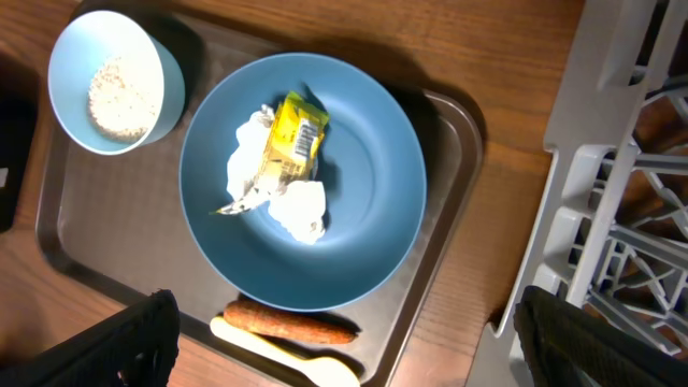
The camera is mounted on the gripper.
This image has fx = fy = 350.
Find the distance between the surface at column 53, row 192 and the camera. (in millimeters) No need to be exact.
About 379 mm
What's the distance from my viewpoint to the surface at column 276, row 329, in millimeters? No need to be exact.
About 320 mm
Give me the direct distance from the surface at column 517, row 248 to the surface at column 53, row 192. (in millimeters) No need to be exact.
About 474 mm
